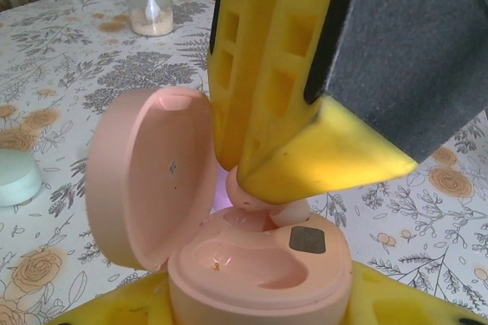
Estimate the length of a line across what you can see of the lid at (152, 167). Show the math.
True span: about 3.6 cm
Endpoints: (138, 268), (163, 89)
Apparent span = sqrt((163 - 138)^2 + (268 - 89)^2) = 181 px
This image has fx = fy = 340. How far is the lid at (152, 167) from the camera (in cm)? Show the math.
Distance = focal length * true span / apparent span = 340 * 3.6 / 181 = 6.8 cm
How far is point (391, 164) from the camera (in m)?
0.072
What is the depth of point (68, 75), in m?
0.390
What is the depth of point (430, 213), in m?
0.278
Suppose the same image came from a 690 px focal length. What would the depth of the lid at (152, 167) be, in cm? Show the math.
Distance = focal length * true span / apparent span = 690 * 3.6 / 181 = 13.7 cm
